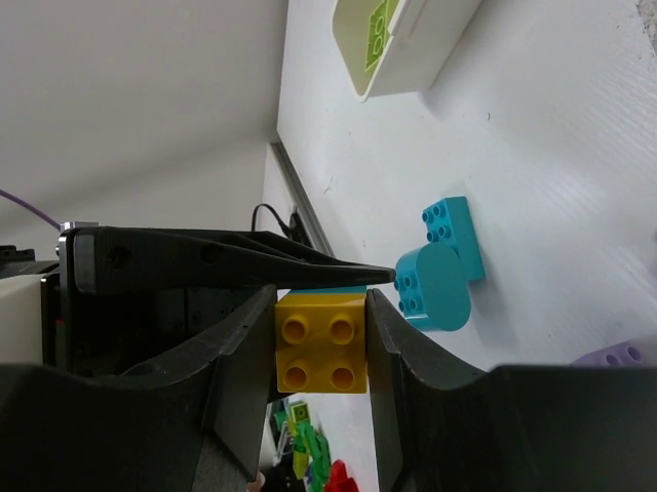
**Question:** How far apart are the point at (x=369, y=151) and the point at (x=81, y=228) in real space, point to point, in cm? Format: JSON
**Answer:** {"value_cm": 34.5}

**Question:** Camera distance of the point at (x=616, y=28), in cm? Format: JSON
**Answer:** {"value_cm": 19.1}

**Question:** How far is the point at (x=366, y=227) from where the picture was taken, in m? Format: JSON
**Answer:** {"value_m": 0.469}

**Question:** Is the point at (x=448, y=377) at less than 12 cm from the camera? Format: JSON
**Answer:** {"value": true}

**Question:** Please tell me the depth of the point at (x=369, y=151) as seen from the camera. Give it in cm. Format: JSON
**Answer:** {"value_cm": 44.3}

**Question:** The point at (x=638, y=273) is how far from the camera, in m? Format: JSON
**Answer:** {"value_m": 0.196}

